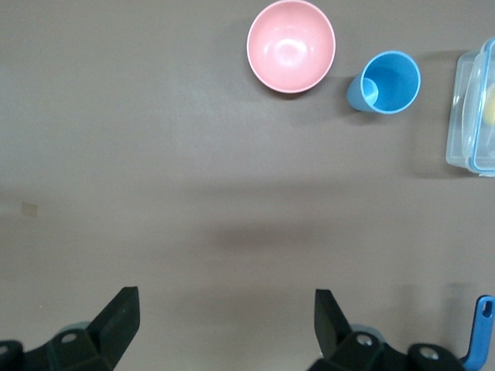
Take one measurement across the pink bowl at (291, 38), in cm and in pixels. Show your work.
Physical size ≈ 13.5 cm
Edge pixels: (247, 46), (335, 46)
Size in the image = 335 - 247 = 88 px
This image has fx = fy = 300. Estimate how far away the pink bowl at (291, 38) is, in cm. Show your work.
Distance from the camera = focal length × physical size / size in the image = 300 × 13.5 / 88 = 46.0 cm
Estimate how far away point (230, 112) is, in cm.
51.8
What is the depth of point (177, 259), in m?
0.562
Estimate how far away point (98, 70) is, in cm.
50.8
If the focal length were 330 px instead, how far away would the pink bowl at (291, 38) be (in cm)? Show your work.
Distance from the camera = focal length × physical size / size in the image = 330 × 13.5 / 88 = 50.6 cm
